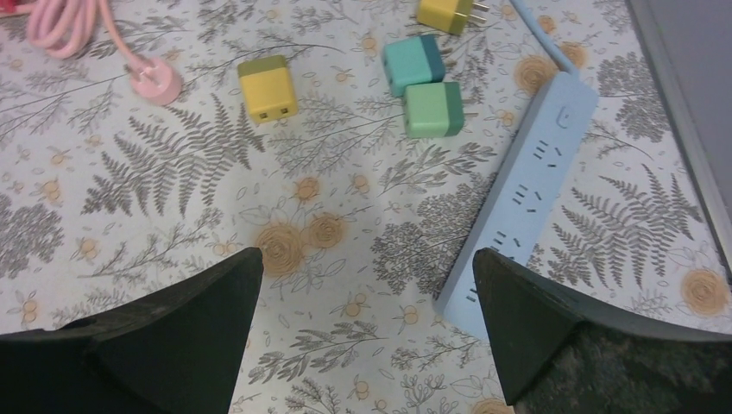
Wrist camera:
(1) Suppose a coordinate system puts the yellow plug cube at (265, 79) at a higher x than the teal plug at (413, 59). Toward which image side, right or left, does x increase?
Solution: left
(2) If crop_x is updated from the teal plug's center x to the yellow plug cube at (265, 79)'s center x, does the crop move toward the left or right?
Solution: left
